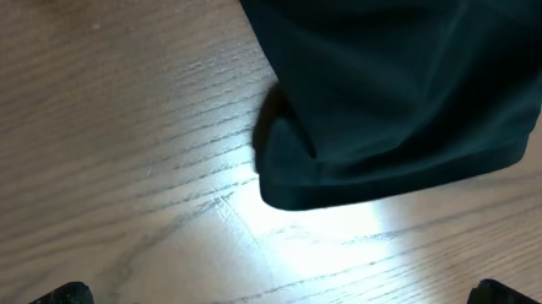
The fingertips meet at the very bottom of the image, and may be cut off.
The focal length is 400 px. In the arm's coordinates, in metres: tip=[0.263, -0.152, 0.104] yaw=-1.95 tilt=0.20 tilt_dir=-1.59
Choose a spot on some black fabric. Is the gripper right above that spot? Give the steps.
Black fabric: at (417, 31)
Going straight down, the gripper lands at: (238, 142)
Error right in the picture ≈ 0.078 m
Error up in the picture ≈ 0.055 m
Picture right, in the arm's axes = (cos(yaw), sin(yaw)) = (cos(-1.95), sin(-1.95)) = (-0.370, -0.929)
Picture up, in the arm's axes = (-sin(yaw), cos(yaw)) = (0.929, -0.370)
Move = error right · picture right + error up · picture up = 0.078 · (-0.370, -0.929) + 0.055 · (0.929, -0.370) = (0.022, -0.093) m
Goal = tip + move = (0.263, -0.152) + (0.022, -0.093) = (0.285, -0.245) m
Distance to move = √(0.022² + (-0.093)²) = 0.096 m
Lined up (within 0.02 m)? 0.096 ≥ 0.02, so no
